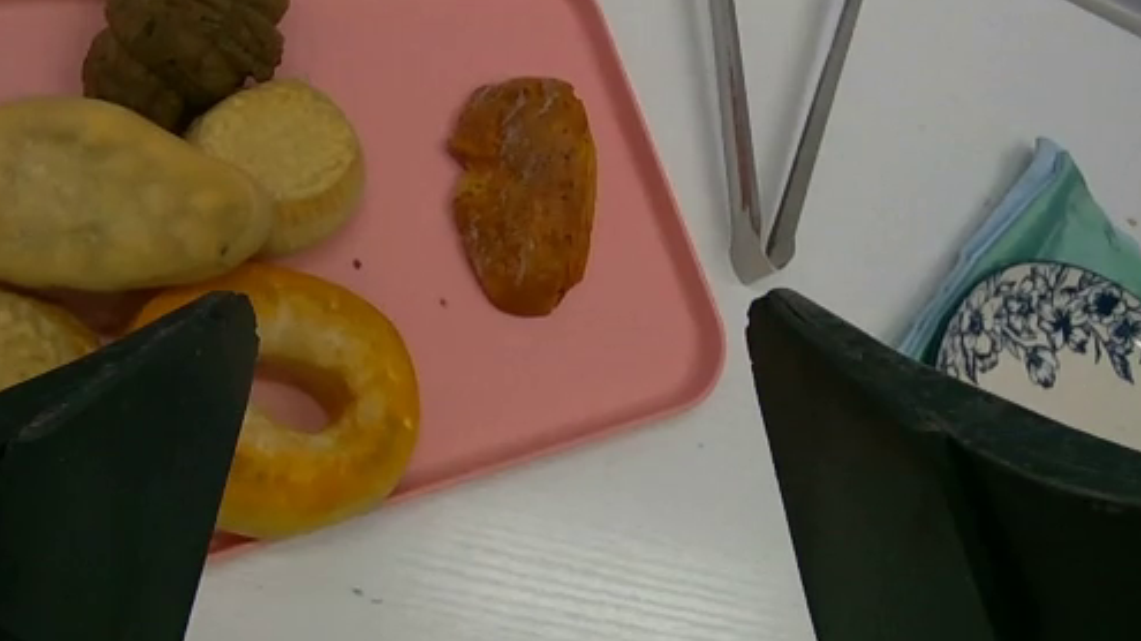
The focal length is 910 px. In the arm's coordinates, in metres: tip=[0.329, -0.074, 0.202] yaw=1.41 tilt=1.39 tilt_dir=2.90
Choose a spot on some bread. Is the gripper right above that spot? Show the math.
Bread: at (522, 146)
Spot straight below the gripper: (333, 480)
Error right in the picture ≈ 0.065 m
Error up in the picture ≈ 0.137 m
Picture right, in the arm's axes = (cos(yaw), sin(yaw)) = (cos(1.41), sin(1.41)) = (0.160, 0.987)
Picture up, in the arm's axes = (-sin(yaw), cos(yaw)) = (-0.987, 0.160)
Move = error right × picture right + error up × picture up = 0.065 × (0.160, 0.987) + 0.137 × (-0.987, 0.160) = (-0.125, 0.086) m
Target = tip + move = (0.329, -0.074) + (-0.125, 0.086) = (0.204, 0.012) m
Length of the move = √((-0.125)² + 0.086²) = 0.152 m
Lined up (within 0.02 m)? 0.152 ≥ 0.02, so no
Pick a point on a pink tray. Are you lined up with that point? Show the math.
Pink tray: at (395, 38)
Spot straight below the gripper: (333, 480)
Error right in the picture ≈ 0.014 m
Error up in the picture ≈ 0.194 m
Picture right, in the arm's axes = (cos(yaw), sin(yaw)) = (cos(1.41), sin(1.41)) = (0.160, 0.987)
Picture up, in the arm's axes = (-sin(yaw), cos(yaw)) = (-0.987, 0.160)
Move = error right × picture right + error up × picture up = 0.014 × (0.160, 0.987) + 0.194 × (-0.987, 0.160) = (-0.189, 0.045) m
Target = tip + move = (0.329, -0.074) + (-0.189, 0.045) = (0.140, -0.029) m
Length of the move = √((-0.189)² + 0.045²) = 0.194 m
Lined up (within 0.02 m)? 0.194 ≥ 0.02, so no
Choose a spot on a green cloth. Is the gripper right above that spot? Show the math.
Green cloth: at (1049, 220)
Spot straight below the gripper: (333, 480)
Error right in the picture ≈ 0.374 m
Error up in the picture ≈ 0.164 m
Picture right, in the arm's axes = (cos(yaw), sin(yaw)) = (cos(1.41), sin(1.41)) = (0.160, 0.987)
Picture up, in the arm's axes = (-sin(yaw), cos(yaw)) = (-0.987, 0.160)
Move = error right × picture right + error up × picture up = 0.374 × (0.160, 0.987) + 0.164 × (-0.987, 0.160) = (-0.102, 0.395) m
Target = tip + move = (0.329, -0.074) + (-0.102, 0.395) = (0.227, 0.321) m
Length of the move = √((-0.102)² + 0.395²) = 0.408 m
Lined up (within 0.02 m)? 0.408 ≥ 0.02, so no
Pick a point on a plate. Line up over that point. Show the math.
Plate: at (1054, 337)
Spot straight below the gripper: (333, 480)
Error right in the picture ≈ 0.364 m
Error up in the picture ≈ 0.100 m
Picture right, in the arm's axes = (cos(yaw), sin(yaw)) = (cos(1.41), sin(1.41)) = (0.160, 0.987)
Picture up, in the arm's axes = (-sin(yaw), cos(yaw)) = (-0.987, 0.160)
Move = error right × picture right + error up × picture up = 0.364 × (0.160, 0.987) + 0.100 × (-0.987, 0.160) = (-0.040, 0.375) m
Target = tip + move = (0.329, -0.074) + (-0.040, 0.375) = (0.289, 0.301) m
Length of the move = √((-0.040)² + 0.375²) = 0.377 m
Lined up to begin with (within 0.02 m)? 0.377 ≥ 0.02, so no
